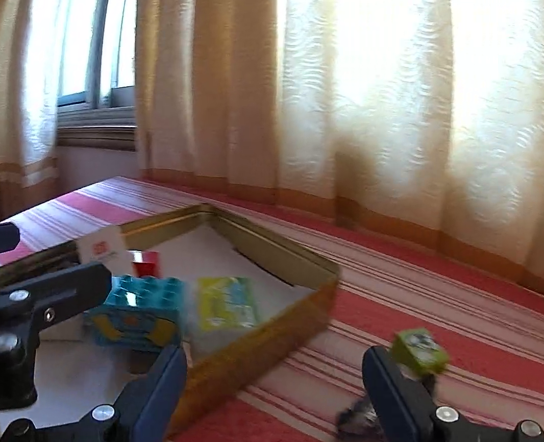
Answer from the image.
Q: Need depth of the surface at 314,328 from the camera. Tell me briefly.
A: Depth: 24 cm.
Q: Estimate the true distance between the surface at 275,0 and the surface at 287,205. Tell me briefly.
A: About 33 cm.
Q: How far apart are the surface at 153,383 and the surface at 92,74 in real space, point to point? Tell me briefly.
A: I get 98 cm.
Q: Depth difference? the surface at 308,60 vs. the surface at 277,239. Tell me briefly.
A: Around 8 cm, I think.
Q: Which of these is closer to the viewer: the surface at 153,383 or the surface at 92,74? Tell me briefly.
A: The surface at 153,383 is closer to the camera.
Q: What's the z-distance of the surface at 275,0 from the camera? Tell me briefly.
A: About 38 cm.
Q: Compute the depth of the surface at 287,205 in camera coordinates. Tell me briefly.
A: Roughly 50 cm from the viewpoint.
